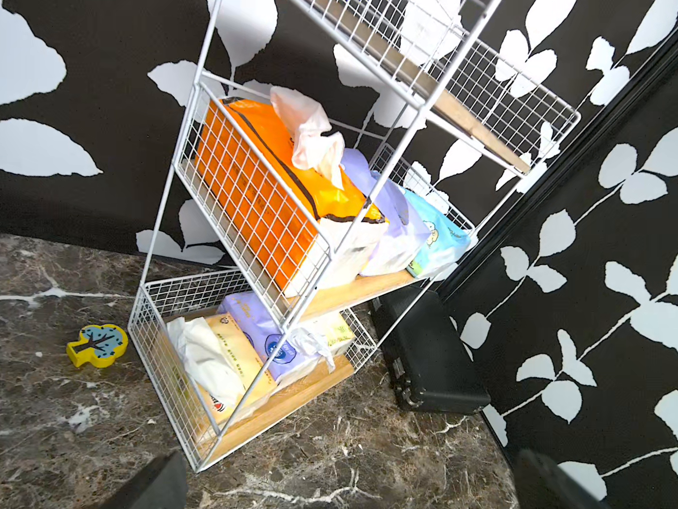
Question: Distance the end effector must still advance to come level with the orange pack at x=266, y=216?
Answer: 182 millimeters.

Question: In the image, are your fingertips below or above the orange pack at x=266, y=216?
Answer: Below.

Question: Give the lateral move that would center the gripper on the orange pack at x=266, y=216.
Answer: 69 millimeters to the left.

